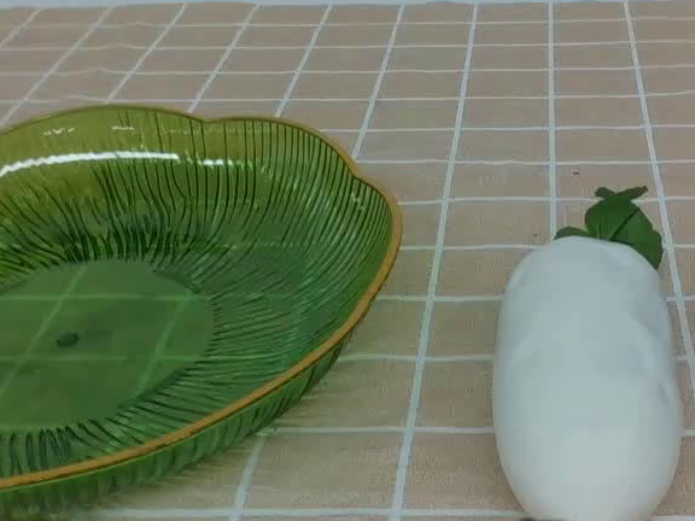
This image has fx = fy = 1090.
depth excess of pixel x=18, y=376 over pixel x=541, y=434: 0.117 m
depth excess of pixel x=3, y=153 over pixel x=59, y=496: 0.180 m
3D distance between pixel x=3, y=153 and pixel x=221, y=113: 0.136 m
pixel x=221, y=113 camera depth: 0.596 m
lens-to-pixel x=515, y=97 distance: 0.588 m
distance between pixel x=515, y=97 and pixel x=451, y=71: 0.052 m
